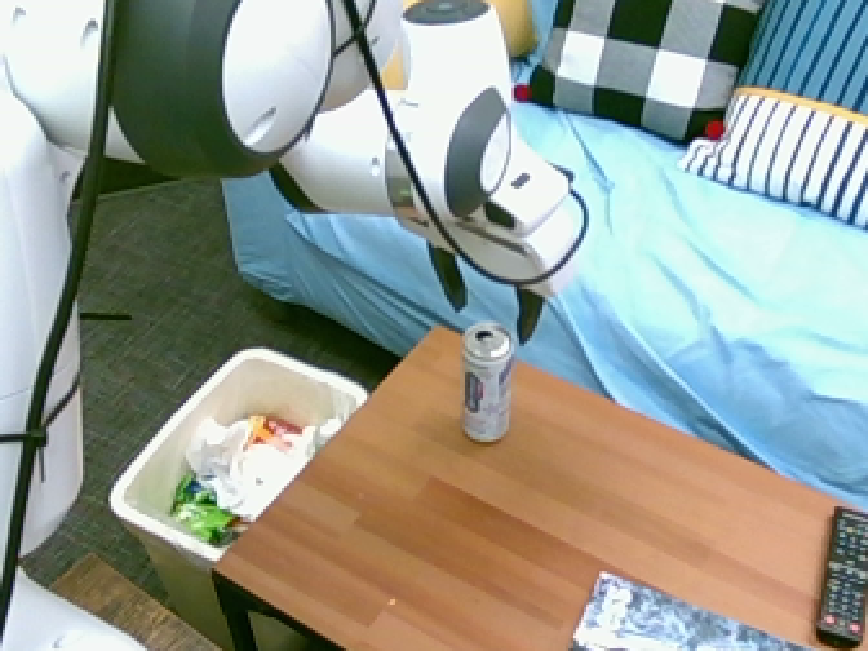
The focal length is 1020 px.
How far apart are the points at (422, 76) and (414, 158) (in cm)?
6.6
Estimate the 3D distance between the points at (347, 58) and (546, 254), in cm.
37.0
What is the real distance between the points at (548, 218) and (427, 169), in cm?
16.7
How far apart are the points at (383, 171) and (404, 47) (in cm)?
11.0
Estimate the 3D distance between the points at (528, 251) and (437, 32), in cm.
21.2
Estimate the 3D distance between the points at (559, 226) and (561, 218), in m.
0.008
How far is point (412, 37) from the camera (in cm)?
77.2
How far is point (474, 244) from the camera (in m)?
0.942
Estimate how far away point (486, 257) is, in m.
0.940
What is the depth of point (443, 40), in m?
0.759
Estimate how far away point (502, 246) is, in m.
0.912
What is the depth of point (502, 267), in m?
0.933
